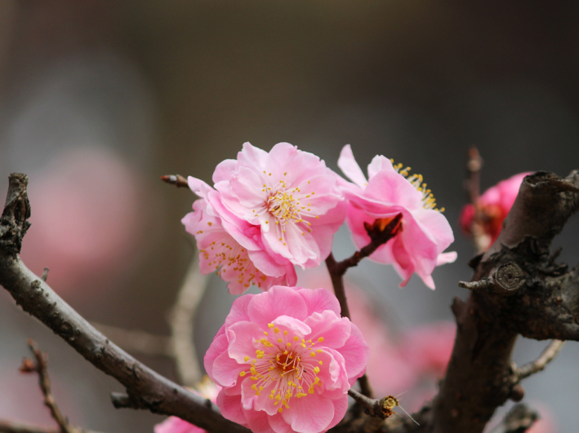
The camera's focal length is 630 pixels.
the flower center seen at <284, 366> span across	1.1 cm
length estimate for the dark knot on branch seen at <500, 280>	1.1 cm
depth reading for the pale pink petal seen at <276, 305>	9.6 cm
